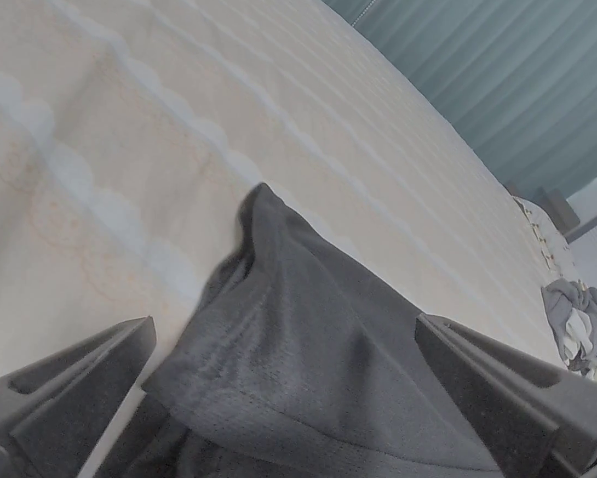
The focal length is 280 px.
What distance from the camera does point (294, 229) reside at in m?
0.157

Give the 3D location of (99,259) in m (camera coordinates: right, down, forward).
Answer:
(-0.072, 0.010, 0.091)

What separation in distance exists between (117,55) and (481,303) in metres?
0.397

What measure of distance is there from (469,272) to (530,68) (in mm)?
1539

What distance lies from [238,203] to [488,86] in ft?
5.439

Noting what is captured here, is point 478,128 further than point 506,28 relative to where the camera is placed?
Yes

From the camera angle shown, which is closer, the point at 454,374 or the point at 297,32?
the point at 454,374

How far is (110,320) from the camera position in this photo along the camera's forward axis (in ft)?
0.283

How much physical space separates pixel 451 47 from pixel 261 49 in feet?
4.611

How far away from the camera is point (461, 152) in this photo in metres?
0.812

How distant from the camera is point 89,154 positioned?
101 mm

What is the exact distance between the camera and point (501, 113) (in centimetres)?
126.3

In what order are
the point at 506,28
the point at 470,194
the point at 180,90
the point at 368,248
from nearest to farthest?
the point at 180,90 → the point at 368,248 → the point at 470,194 → the point at 506,28

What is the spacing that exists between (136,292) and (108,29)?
6.86 inches

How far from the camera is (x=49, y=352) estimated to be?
0.069 metres

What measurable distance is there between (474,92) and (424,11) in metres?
0.499

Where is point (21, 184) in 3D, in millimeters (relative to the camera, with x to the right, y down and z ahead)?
(-103, -15, 77)

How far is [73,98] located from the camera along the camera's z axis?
10.1 centimetres

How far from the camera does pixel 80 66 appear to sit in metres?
0.109

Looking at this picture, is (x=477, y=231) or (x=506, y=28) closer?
(x=477, y=231)

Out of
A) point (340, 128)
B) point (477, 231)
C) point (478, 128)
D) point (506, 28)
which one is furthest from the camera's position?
point (478, 128)

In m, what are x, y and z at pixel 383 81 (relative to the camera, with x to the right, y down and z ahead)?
(0.206, -0.365, 0.593)

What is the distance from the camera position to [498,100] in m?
1.225
